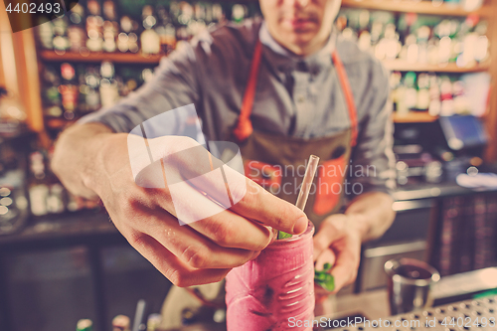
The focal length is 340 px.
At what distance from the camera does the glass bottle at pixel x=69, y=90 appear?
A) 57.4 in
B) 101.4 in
A
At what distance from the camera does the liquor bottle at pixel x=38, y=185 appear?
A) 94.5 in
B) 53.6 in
B
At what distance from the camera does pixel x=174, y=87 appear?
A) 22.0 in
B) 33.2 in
B
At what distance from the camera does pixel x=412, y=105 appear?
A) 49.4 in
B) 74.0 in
B
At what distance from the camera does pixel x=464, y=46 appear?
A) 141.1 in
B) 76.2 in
B
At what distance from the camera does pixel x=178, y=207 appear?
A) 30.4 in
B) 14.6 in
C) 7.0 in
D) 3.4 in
B
